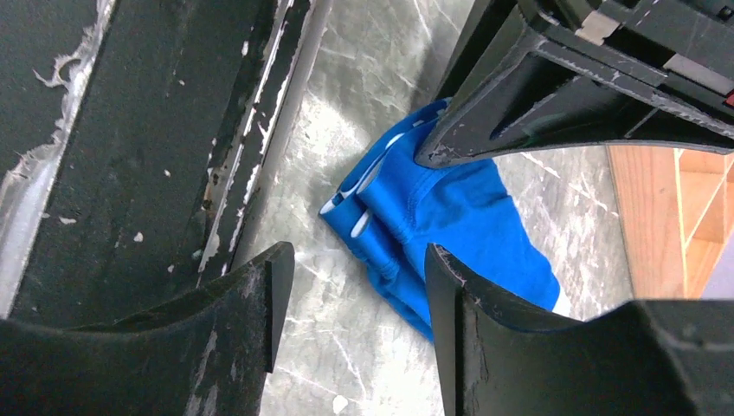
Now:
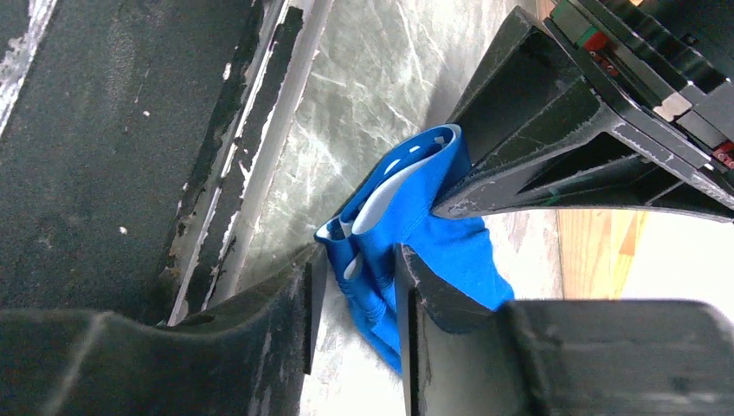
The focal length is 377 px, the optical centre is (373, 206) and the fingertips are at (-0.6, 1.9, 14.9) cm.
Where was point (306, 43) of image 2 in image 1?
[316, 22]
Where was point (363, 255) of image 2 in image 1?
[371, 210]
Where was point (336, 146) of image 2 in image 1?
[348, 112]
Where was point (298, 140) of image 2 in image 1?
[311, 107]
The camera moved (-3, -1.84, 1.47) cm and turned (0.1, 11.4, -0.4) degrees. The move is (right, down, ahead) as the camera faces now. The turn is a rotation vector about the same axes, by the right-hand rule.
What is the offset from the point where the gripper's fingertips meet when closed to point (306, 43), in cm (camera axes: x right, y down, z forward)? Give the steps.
Same point in image 1: (316, 22)
Lens distortion: small
Corrected for the turn = (316, 22) rotated by (-0.1, -11.4, 0.4) degrees = (237, 13)
Disparity in x = 237 - 306 = -69 px
Pixels from centre = 237 - 373 = -136 px
Depth = (focal length * move right - pixels from centre * move ahead) / disparity = (377 * (-3) - (-136) * 1.47) / (-69) = (-1131 - (-199.92)) / (-69) = -931.08 / (-69) = 13.5 cm
Right of the camera = (x - centre x) * depth / focal length = (306 - 373) * 13.5 / 377 = -2.4 cm
Down from the camera = (y - centre y) * depth / focal length = (43 - 206) * 13.5 / 377 = -5.8 cm
Offset = (right, down, depth) - fingertips = (-2.4, -5.8, 13.5) - (-0.6, 1.9, 14.9) = (-1.8, -7.7, -1.4) cm
Between the fingers? no
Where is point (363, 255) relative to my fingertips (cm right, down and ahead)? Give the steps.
Same point in image 1: (371, 210)
Lens distortion: small
Corrected for the turn = (371, 210) rotated by (-0.1, -11.4, 0.4) degrees = (295, 210)
Disparity in x = 295 - 363 = -68 px
Pixels from centre = 295 - 373 = -78 px
Depth = (focal length * move right - pixels from centre * move ahead) / disparity = (377 * (-3) - (-78) * 1.47) / (-68) = (-1131 - (-114.66)) / (-68) = -1016.34 / (-68) = 14.9 cm
Right of the camera = (x - centre x) * depth / focal length = (363 - 373) * 14.9 / 377 = -0.4 cm
Down from the camera = (y - centre y) * depth / focal length = (255 - 206) * 14.9 / 377 = 1.9 cm
Offset = (right, down, depth) - fingertips = (-0.4, 1.9, 14.9) - (-0.6, 1.9, 14.9) = (0.2, 0.0, 0.0) cm
Between the fingers? yes
